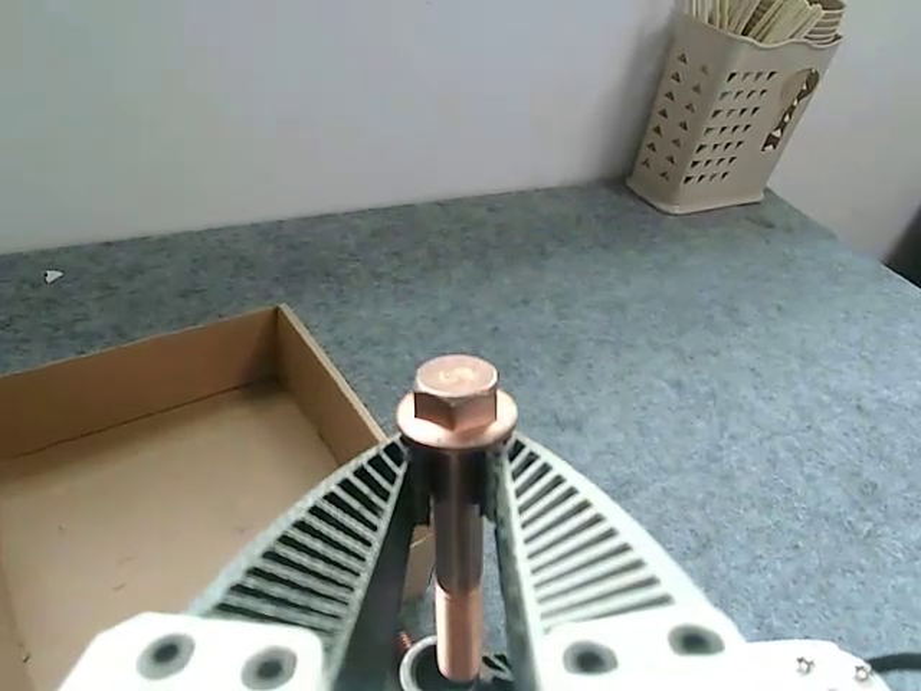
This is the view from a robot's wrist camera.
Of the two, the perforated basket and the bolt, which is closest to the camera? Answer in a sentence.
The bolt is nearer.
